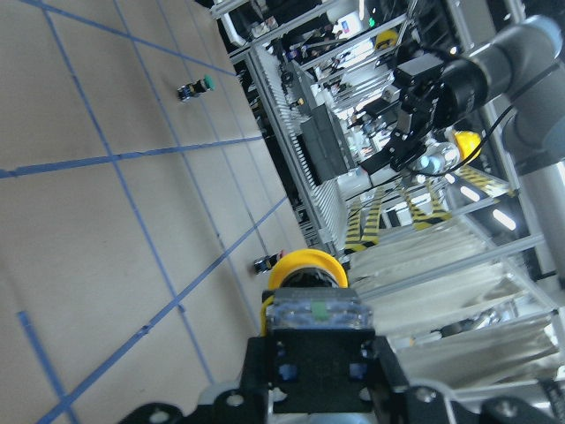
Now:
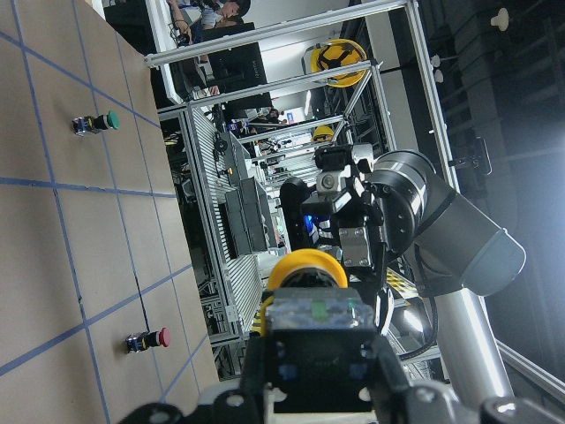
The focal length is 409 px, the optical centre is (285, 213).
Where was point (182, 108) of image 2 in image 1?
[246, 49]
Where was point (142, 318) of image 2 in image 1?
[261, 245]
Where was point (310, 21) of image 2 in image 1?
out of view
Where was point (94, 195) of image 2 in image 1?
[206, 151]
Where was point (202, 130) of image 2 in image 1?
[268, 66]
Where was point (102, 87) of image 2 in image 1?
[187, 52]
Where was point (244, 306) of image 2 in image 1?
[334, 228]
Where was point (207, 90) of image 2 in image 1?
[264, 24]
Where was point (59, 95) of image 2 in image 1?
[163, 71]
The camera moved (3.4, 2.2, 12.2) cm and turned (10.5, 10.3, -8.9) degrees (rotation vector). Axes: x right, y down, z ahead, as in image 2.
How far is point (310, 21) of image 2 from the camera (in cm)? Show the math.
In image 1: out of view, so can't triangulate
Estimated depth ≈ 137.4 cm
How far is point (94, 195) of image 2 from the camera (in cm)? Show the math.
In image 1: (206, 151)
Lens distortion: small
Corrected for the turn = (206, 151) rotated by (-10.5, -10.3, 8.9) degrees = (133, 207)
Shift in x = 133 - 94 = 39 px
Pixels from centre = 133 - 285 = -152 px
Depth = (focal length · move right - pixels from centre · move ahead) / shift = (409 · 3.4 - (-152) · 12.2) / 39 = (1390.6 - (-1854.4)) / 39 = 3245 / 39 = 83.2 cm
